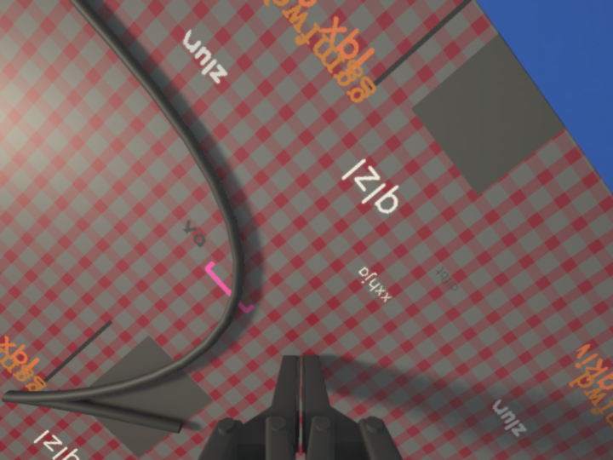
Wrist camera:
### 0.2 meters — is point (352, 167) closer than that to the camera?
yes

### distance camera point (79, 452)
I'd estimate 139 millimeters.

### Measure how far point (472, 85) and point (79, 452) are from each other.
Somewhere around 246 millimeters.

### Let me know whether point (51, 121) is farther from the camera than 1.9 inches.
yes

